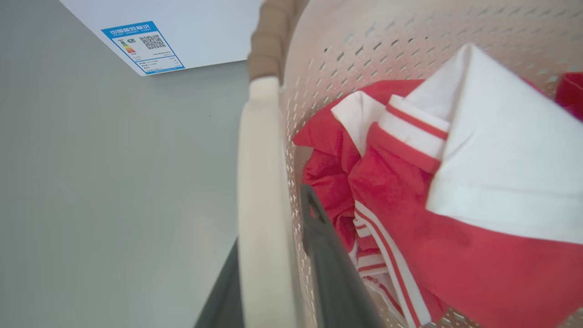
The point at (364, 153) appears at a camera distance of 0.151 m.
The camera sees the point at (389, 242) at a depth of 0.141 m.
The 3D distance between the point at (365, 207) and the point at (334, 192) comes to 0.025 m.
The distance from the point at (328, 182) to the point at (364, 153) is 0.036 m.
